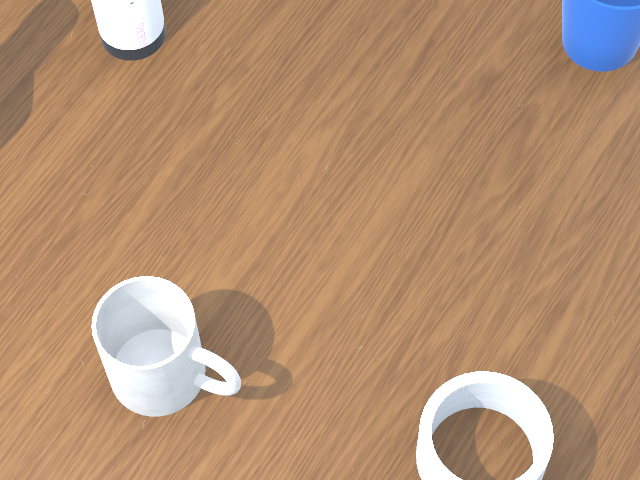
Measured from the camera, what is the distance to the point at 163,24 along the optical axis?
1.20 metres

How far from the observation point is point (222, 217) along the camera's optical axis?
3.702 feet

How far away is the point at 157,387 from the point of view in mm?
1003

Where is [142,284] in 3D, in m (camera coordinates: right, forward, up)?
(-0.126, 1.011, -0.031)

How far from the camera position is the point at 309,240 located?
3.667ft

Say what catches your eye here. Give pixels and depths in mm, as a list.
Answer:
- mug (150, 337): 1076 mm

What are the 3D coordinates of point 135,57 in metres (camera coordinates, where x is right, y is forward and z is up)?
(-0.155, 1.197, 0.153)

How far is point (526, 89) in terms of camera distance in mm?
1182

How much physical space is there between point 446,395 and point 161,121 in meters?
0.34

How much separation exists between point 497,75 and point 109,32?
32.2cm

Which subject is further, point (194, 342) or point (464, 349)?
point (464, 349)

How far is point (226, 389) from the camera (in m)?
1.02

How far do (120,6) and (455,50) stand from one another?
281mm

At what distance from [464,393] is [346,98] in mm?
289

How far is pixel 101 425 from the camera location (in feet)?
3.44

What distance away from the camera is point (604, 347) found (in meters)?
1.07

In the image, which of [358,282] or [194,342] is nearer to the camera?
[194,342]

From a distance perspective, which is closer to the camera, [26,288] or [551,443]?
[551,443]
